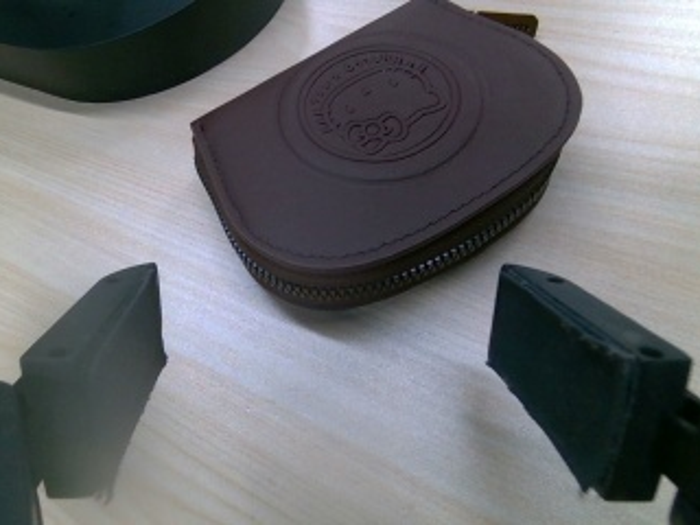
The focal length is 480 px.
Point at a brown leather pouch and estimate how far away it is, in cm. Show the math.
Location: (375, 162)
Opposite edges: (232, 243), (561, 61)
Size in the image = √((561 − 232)² + (243 − 61)²) = 376 px
Physical size ≈ 10.8 cm
Depth = focal length × physical size ÷ size in the image = 480 × 10.8 ÷ 376 = 13.8 cm
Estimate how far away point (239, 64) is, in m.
0.21
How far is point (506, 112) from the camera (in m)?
0.13
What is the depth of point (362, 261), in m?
0.12
